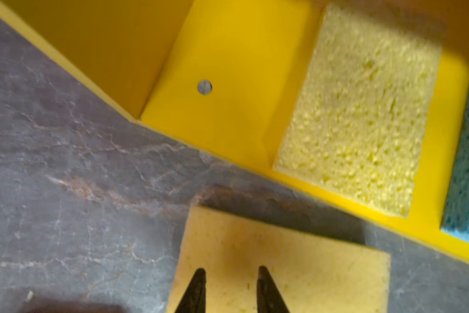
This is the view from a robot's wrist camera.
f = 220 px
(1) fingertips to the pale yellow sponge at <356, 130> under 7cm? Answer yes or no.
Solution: No
